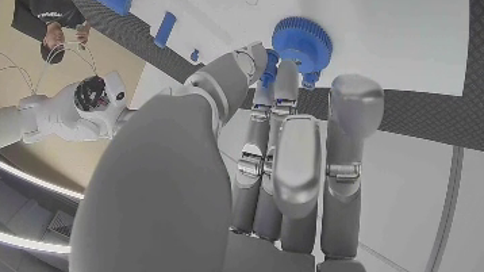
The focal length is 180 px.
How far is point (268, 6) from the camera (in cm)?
14.8
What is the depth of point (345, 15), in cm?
11.0
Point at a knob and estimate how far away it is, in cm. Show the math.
Position in the image: (300, 45)
Opposite edges: (283, 19), (322, 70)
Apparent size = √((322 - 283)² + (70 - 19)²) = 64 px
Physical size ≈ 5.7 cm
Distance = focal length × physical size / apparent size = 180 × 5.7 / 64 = 16.0 cm
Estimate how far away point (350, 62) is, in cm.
14.9
